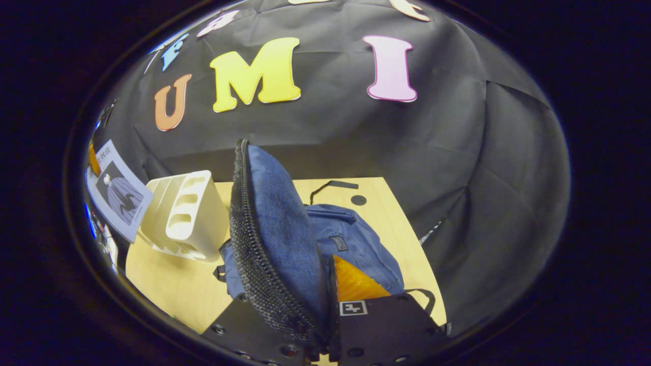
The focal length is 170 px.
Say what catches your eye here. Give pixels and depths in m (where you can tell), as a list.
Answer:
- bookshelf (185,213): 0.327 m
- held book (119,195)
- black strap (345,184): 0.698 m

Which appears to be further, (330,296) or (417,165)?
(417,165)

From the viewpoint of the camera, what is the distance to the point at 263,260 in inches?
2.61

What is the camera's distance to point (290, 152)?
2.043 ft

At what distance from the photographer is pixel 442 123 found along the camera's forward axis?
0.464m

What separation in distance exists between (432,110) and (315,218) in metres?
0.603

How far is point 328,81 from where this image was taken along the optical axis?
1.388 feet

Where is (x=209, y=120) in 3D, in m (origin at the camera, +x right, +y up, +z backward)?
(-0.482, 0.377, -0.517)

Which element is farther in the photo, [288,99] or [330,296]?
[288,99]

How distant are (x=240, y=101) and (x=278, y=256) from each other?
2.191 ft

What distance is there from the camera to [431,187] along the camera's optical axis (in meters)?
0.672

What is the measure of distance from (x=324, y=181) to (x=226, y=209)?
42.9 cm

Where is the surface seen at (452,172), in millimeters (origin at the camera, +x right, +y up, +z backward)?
(598, 137, -592)

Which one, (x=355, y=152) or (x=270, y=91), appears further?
(x=355, y=152)

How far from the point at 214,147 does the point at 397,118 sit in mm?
756

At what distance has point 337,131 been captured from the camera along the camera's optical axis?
55.7 centimetres

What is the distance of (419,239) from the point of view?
3.150 ft

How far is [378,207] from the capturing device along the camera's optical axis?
1.906 ft
